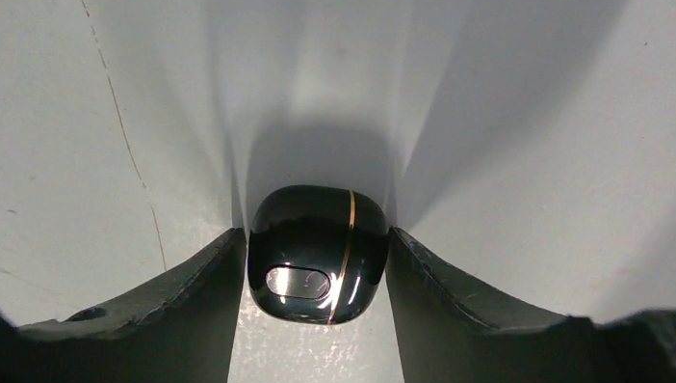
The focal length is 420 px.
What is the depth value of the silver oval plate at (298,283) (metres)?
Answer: 0.128 m.
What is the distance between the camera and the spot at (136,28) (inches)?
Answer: 4.3 in.
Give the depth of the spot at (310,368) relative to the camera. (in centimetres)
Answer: 19.7 cm.
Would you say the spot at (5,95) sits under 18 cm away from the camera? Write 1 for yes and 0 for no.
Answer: 1
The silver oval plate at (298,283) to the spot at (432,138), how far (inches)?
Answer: 2.4 in.
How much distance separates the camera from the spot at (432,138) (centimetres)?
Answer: 13.0 cm.
